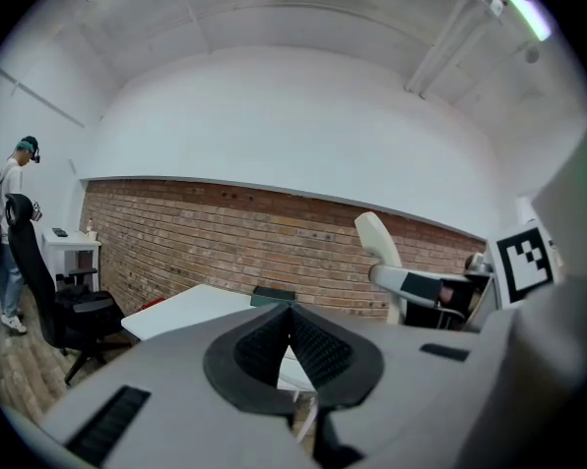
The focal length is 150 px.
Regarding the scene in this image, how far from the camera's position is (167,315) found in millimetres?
480

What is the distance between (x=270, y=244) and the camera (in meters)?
0.932

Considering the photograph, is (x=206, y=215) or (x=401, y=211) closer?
(x=401, y=211)

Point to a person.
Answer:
(10,275)

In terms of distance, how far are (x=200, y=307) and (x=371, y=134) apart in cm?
146.2

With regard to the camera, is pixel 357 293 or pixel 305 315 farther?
pixel 357 293

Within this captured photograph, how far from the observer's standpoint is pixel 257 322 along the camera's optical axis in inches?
3.02

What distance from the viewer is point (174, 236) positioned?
35.98 inches

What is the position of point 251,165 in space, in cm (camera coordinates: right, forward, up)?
(-24.7, 81.2, 41.0)

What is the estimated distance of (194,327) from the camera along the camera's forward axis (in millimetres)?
62

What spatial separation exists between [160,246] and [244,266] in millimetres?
720

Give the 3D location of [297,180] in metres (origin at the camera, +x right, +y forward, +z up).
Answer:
(0.026, 0.813, 0.308)

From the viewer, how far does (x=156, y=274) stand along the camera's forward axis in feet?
2.918

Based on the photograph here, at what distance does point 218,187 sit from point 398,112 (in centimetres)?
149.9

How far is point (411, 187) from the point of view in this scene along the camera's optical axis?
825 mm

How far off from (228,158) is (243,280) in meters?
0.783

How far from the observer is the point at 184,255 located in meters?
0.908

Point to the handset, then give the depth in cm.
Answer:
[380,249], 17.2 cm

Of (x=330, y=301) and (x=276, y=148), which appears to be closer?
(x=276, y=148)
